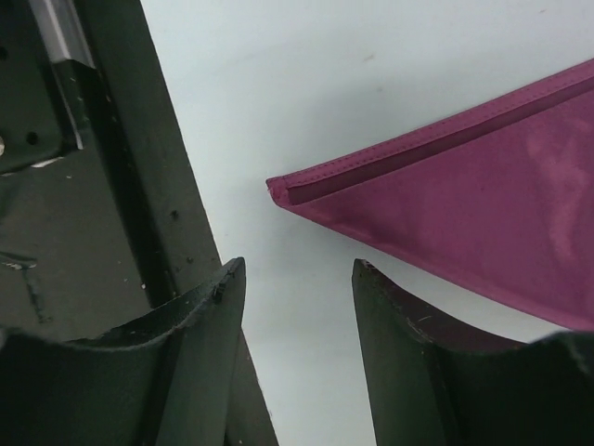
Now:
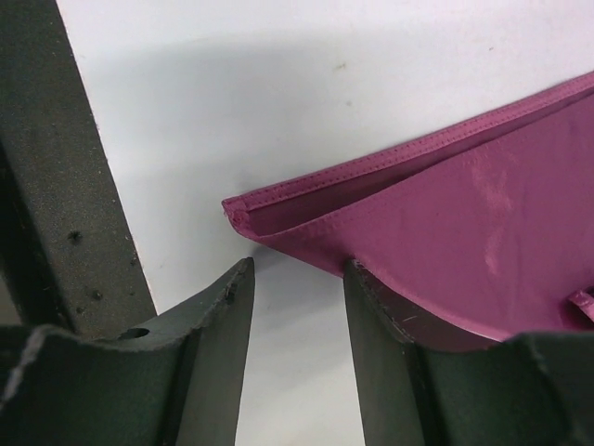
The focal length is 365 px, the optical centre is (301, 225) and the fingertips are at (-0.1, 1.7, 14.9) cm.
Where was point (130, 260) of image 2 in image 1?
[208, 232]
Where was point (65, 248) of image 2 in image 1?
[168, 222]
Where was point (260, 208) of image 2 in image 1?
[299, 186]
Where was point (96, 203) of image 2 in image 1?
[185, 189]
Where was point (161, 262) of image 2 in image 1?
[226, 231]
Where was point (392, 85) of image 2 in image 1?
[424, 67]
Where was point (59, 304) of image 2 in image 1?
[165, 264]
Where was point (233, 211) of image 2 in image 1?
[274, 188]
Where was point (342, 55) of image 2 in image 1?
[371, 46]
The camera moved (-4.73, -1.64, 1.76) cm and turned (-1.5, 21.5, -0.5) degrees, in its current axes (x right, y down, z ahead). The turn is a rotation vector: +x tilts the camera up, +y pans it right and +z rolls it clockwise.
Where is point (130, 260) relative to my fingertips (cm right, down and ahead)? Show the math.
Same point in image 1: (208, 232)
Lens distortion: small
With the camera's turn undone = (208, 232) rotated by (1.5, -21.5, 0.5) degrees = (38, 221)
Disparity in x = 38 - 130 = -92 px
Pixels from centre = 38 - 301 = -263 px
Depth = (focal length × move right - pixels from centre × move ahead) / disparity = (365 × (-4.73) - (-263) × 1.76) / (-92) = (-1726.45 - (-462.88)) / (-92) = -1263.57 / (-92) = 13.7 cm
Right of the camera = (x - centre x) × depth / focal length = (130 - 301) × 13.7 / 365 = -6.4 cm
Down from the camera = (y - centre y) × depth / focal length = (260 - 225) × 13.7 / 365 = 1.3 cm
Offset = (right, down, depth) - fingertips = (-6.4, 1.3, 13.7) - (-0.1, 1.7, 14.9) = (-6.3, -0.4, -1.2) cm
Would the fingertips close on that exact spot? no
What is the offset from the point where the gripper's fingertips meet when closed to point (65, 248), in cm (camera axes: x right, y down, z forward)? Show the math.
Same point in image 1: (168, 222)
Lens distortion: small
With the camera's turn undone = (168, 222) rotated by (1.5, -21.5, 0.5) degrees = (-22, 208)
Disparity in x = -22 - 65 = -87 px
Pixels from centre = -22 - 301 = -323 px
Depth = (focal length × move right - pixels from centre × move ahead) / disparity = (365 × (-4.73) - (-323) × 1.76) / (-87) = (-1726.45 - (-568.48)) / (-87) = -1157.97 / (-87) = 13.3 cm
Right of the camera = (x - centre x) × depth / focal length = (65 - 301) × 13.3 / 365 = -8.6 cm
Down from the camera = (y - centre y) × depth / focal length = (248 - 225) × 13.3 / 365 = 0.8 cm
Offset = (right, down, depth) - fingertips = (-8.6, 0.8, 13.3) - (-0.1, 1.7, 14.9) = (-8.5, -0.9, -1.6) cm
Would the fingertips close on that exact spot? no
